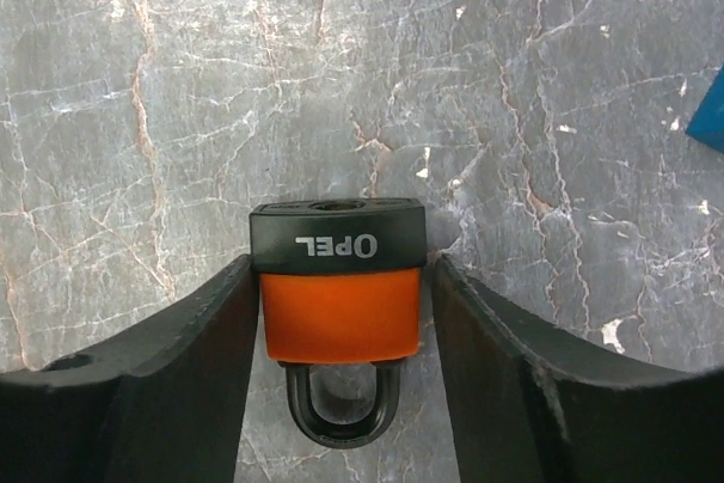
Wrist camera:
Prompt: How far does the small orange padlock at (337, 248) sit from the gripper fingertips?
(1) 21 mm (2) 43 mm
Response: (1) 21 mm

